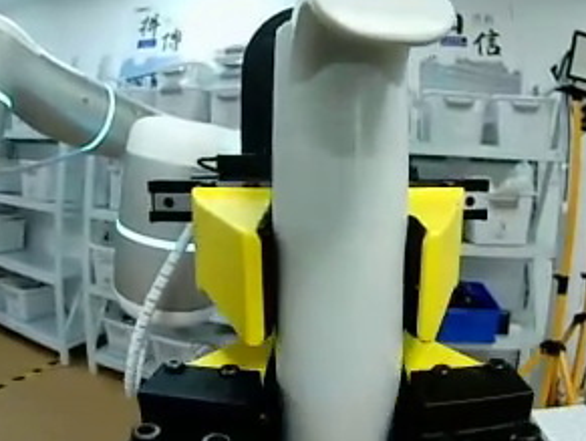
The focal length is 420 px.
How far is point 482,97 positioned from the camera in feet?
5.39

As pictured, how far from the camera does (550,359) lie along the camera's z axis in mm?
1490

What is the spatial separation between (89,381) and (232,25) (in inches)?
90.39

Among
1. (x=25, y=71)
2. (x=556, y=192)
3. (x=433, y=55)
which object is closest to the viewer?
(x=25, y=71)

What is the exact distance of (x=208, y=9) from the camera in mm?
2495

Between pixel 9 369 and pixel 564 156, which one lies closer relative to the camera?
pixel 564 156

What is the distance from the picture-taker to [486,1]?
6.779 ft

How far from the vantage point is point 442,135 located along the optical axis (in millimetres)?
1718

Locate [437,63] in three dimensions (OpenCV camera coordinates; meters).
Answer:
(0.801, -0.871, 2.155)

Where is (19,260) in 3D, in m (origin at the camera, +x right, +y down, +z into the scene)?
(-1.829, 0.314, 2.402)

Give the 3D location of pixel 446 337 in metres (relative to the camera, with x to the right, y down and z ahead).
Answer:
(0.625, 0.501, 1.651)

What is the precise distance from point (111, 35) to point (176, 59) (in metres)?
0.65

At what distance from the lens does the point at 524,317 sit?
195.6cm

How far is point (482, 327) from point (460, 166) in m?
0.81

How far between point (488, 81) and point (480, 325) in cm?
134.1

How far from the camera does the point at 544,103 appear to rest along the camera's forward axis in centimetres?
153.9

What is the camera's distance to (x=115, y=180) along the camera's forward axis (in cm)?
213.8

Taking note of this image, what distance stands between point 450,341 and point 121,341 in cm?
172.0

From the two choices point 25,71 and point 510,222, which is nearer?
point 25,71

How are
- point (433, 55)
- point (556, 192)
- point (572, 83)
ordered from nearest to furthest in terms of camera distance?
1. point (572, 83)
2. point (556, 192)
3. point (433, 55)

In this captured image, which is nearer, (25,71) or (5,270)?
(25,71)

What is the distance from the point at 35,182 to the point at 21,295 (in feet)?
2.57

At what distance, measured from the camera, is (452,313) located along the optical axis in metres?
1.63
